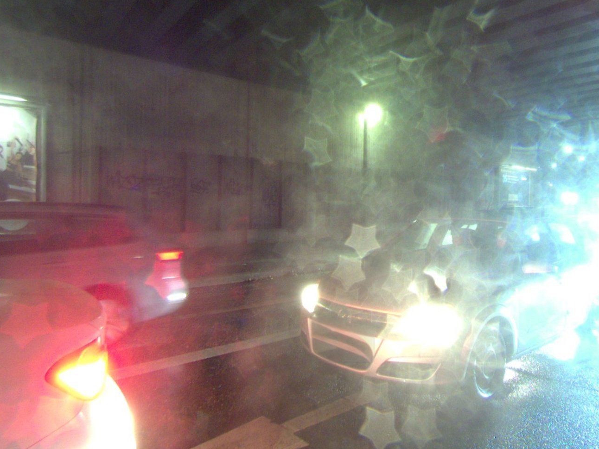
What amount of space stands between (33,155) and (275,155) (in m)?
6.44

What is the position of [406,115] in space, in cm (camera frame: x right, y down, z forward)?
(480, -469, 2021)

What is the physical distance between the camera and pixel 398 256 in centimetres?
478

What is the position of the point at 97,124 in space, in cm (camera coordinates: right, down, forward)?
(-458, -219, 1050)

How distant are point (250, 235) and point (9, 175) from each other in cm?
613

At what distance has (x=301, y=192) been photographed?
14631 mm

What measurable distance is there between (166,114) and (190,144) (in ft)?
3.07

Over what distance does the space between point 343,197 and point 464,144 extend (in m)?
8.46

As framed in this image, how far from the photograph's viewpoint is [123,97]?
1086cm

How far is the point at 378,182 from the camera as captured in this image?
17096mm

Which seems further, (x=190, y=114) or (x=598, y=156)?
(x=598, y=156)

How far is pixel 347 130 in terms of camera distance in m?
15.8

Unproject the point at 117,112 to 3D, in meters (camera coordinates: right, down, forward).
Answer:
(-4.26, -2.53, 10.78)

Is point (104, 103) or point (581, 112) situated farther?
point (581, 112)

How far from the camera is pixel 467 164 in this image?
69.8 ft

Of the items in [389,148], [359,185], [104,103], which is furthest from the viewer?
[389,148]

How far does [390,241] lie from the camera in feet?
16.4

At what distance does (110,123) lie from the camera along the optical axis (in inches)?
421

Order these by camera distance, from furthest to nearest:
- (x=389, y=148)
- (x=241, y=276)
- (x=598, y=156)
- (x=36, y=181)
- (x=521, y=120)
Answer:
(x=598, y=156) > (x=521, y=120) > (x=389, y=148) > (x=36, y=181) > (x=241, y=276)

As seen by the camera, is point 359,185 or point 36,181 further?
point 359,185

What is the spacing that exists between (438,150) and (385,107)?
299 cm

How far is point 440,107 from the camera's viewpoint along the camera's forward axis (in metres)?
18.7

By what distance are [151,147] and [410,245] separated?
26.0 feet
